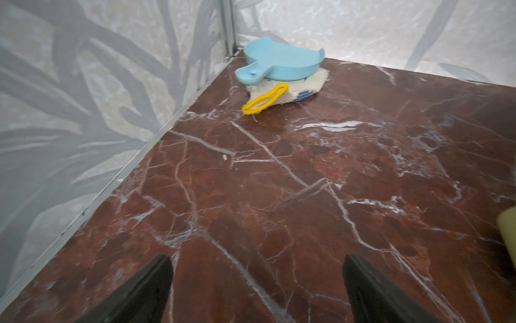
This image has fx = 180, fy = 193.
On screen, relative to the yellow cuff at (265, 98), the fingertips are lower.
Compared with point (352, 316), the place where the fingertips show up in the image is higher.
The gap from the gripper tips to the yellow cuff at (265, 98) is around 204 millimetres.
